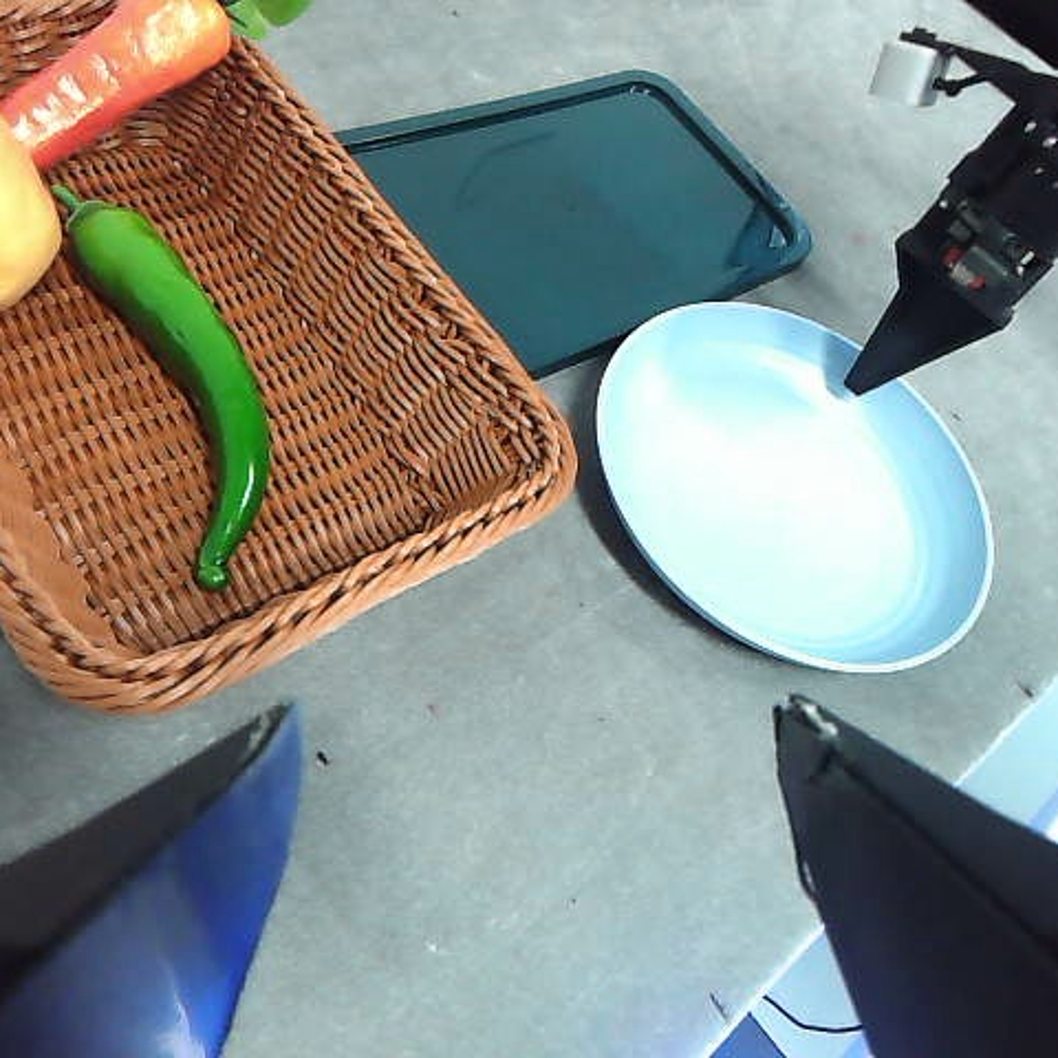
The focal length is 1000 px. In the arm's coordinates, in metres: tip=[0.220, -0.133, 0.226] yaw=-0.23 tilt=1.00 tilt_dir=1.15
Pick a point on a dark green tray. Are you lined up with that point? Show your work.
Dark green tray: pixel (571, 199)
Going straight down, the gripper lands at: (346, 1020)
Gap right in the picture ≈ 0.074 m
Gap up in the picture ≈ 0.396 m
Picture right, in the arm's axes = (cos(yaw), sin(yaw)) = (cos(-0.23), sin(-0.23)) = (0.974, -0.228)
Picture up, in the arm's axes = (-sin(yaw), cos(yaw)) = (0.228, 0.974)
Move = gap right · picture right + gap up · picture up = 0.074 · (0.974, -0.228) + 0.396 · (0.228, 0.974) = (0.162, 0.369) m
Target = tip + move = (0.220, -0.133) + (0.162, 0.369) = (0.382, 0.236) m
Distance to move = √(0.162² + 0.369²) = 0.403 m
Lined up (within 0.02 m)? 0.403 ≥ 0.02, so no
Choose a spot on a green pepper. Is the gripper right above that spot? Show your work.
Green pepper: pixel (186, 355)
Going straight down, the gripper lands at: (346, 1020)
Gap right in the picture ≈ -0.086 m
Gap up in the picture ≈ 0.210 m
Picture right, in the arm's axes = (cos(yaw), sin(yaw)) = (cos(-0.23), sin(-0.23)) = (0.974, -0.228)
Picture up, in the arm's axes = (-sin(yaw), cos(yaw)) = (0.228, 0.974)
Move = gap right · picture right + gap up · picture up = -0.086 · (0.974, -0.228) + 0.210 · (0.228, 0.974) = (-0.036, 0.224) m
Target = tip + move = (0.220, -0.133) + (-0.036, 0.224) = (0.184, 0.091) m
Distance to move = √((-0.036)² + 0.224²) = 0.227 m
Lined up (within 0.02 m)? 0.227 ≥ 0.02, so no
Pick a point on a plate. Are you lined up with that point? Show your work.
Plate: pixel (792, 497)
Going straight down, the gripper lands at: (346, 1020)
Gap right in the picture ≈ 0.182 m
Gap up in the picture ≈ 0.230 m
Picture right, in the arm's axes = (cos(yaw), sin(yaw)) = (cos(-0.23), sin(-0.23)) = (0.974, -0.228)
Picture up, in the arm's axes = (-sin(yaw), cos(yaw)) = (0.228, 0.974)
Move = gap right · picture right + gap up · picture up = 0.182 · (0.974, -0.228) + 0.230 · (0.228, 0.974) = (0.230, 0.183) m
Target = tip + move = (0.220, -0.133) + (0.230, 0.183) = (0.450, 0.050) m
Distance to move = √(0.230² + 0.183²) = 0.294 m
Lined up (within 0.02 m)? 0.294 ≥ 0.02, so no
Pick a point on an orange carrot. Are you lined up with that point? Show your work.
Orange carrot: pixel (111, 67)
Going straight down, the gripper lands at: (346, 1020)
Gap right in the picture ≈ -0.134 m
Gap up in the picture ≈ 0.319 m
Picture right, in the arm's axes = (cos(yaw), sin(yaw)) = (cos(-0.23), sin(-0.23)) = (0.974, -0.228)
Picture up, in the arm's axes = (-sin(yaw), cos(yaw)) = (0.228, 0.974)
Move = gap right · picture right + gap up · picture up = -0.134 · (0.974, -0.228) + 0.319 · (0.228, 0.974) = (-0.058, 0.341) m
Target = tip + move = (0.220, -0.133) + (-0.058, 0.341) = (0.162, 0.208) m
Distance to move = √((-0.058)² + 0.341²) = 0.346 m
Lined up (within 0.02 m)? 0.346 ≥ 0.02, so no
